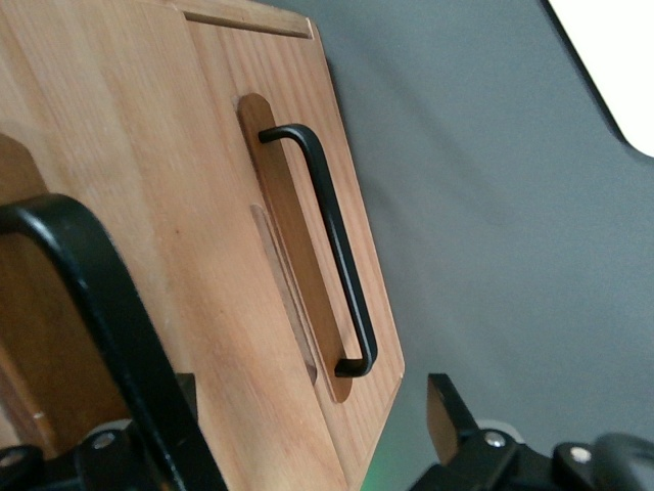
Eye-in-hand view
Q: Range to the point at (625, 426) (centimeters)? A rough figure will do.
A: It's 34 centimeters away.
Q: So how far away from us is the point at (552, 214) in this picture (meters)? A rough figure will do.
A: That's 0.30 meters.
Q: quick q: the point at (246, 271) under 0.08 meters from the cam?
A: no
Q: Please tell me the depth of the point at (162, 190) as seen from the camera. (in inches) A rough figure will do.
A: 6 inches or so.
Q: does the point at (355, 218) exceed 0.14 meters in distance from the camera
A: yes
